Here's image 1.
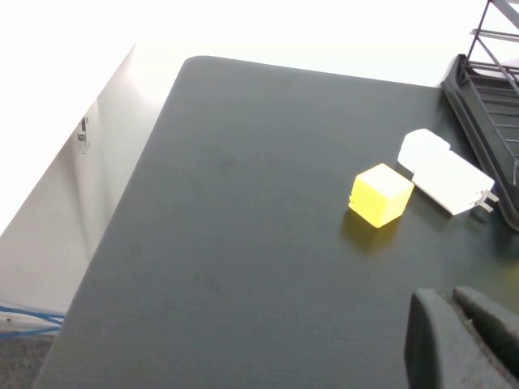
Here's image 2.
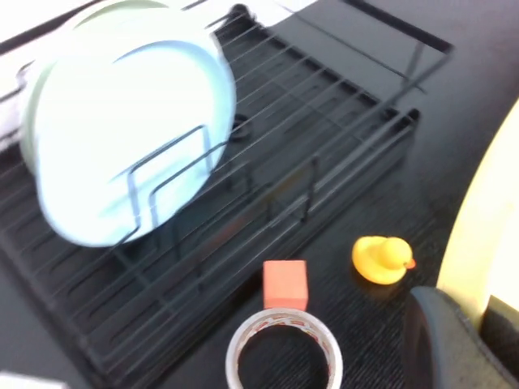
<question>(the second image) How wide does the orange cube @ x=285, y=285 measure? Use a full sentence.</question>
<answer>The true width of the orange cube @ x=285, y=285 is 1.6 inches.</answer>
